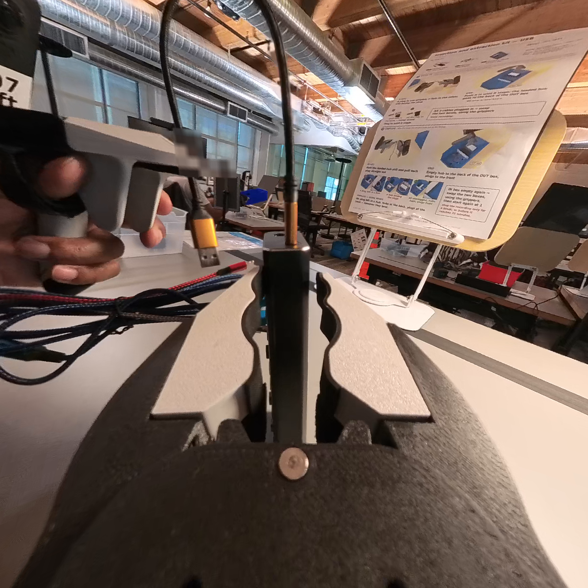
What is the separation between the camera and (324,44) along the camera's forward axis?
300.6 centimetres

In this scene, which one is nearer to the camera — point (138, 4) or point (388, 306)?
point (388, 306)

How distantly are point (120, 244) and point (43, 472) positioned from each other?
0.532ft

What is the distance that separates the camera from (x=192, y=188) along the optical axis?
145mm

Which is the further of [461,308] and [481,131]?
[461,308]

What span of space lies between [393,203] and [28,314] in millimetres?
562

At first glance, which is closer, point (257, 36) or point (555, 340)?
point (555, 340)

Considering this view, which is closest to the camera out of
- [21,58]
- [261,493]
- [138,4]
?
[261,493]

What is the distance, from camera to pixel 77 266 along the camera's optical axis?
0.595 ft

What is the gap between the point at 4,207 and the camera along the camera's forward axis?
0.155 metres

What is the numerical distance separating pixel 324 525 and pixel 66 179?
193 millimetres

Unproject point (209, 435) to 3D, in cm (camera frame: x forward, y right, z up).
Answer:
(6.5, -2.2, -3.7)

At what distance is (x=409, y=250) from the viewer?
2.042 metres

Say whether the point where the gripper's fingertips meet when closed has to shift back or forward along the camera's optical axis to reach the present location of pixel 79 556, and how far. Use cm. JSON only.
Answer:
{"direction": "back", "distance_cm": 11.5}

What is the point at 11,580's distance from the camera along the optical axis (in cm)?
11.9

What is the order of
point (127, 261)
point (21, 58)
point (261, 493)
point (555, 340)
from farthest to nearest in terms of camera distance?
point (555, 340) > point (127, 261) > point (21, 58) > point (261, 493)

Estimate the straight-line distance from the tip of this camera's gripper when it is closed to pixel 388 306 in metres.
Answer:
0.407

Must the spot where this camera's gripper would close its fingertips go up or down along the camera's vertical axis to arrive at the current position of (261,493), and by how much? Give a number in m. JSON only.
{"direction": "down", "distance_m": 0.051}

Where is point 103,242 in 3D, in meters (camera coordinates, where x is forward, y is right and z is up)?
(0.189, -0.146, 0.039)

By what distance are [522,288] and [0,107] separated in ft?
6.946

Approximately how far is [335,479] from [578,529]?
27.3 centimetres

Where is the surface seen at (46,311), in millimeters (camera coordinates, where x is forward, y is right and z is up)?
(133, -133, -9)

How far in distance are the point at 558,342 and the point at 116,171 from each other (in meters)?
2.090

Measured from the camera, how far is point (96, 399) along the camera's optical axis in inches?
8.43

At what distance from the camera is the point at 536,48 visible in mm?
446

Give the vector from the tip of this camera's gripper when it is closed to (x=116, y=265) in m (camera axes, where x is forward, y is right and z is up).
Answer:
(0.056, -0.149, 0.011)

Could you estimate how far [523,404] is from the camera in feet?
0.980
